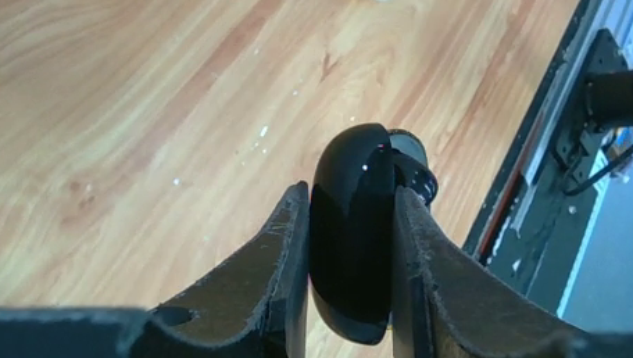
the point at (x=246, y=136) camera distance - 40.3 centimetres
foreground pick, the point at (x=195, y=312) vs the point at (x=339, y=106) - the point at (x=195, y=312)
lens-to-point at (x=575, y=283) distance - 63.0 centimetres
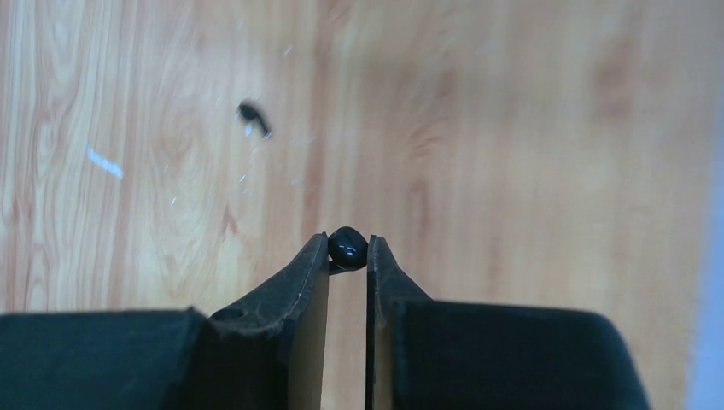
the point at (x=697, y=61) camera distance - 38.4 centimetres
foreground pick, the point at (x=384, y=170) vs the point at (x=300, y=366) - the point at (x=300, y=366)
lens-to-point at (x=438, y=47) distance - 32.0 centimetres
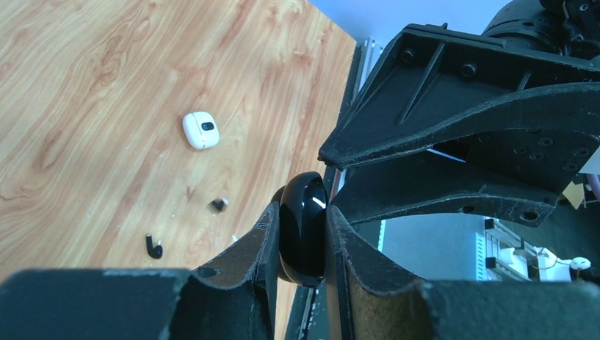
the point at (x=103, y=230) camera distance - 36.8 centimetres
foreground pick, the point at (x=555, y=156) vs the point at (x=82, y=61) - the point at (x=555, y=156)
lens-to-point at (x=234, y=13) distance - 56.9 centimetres
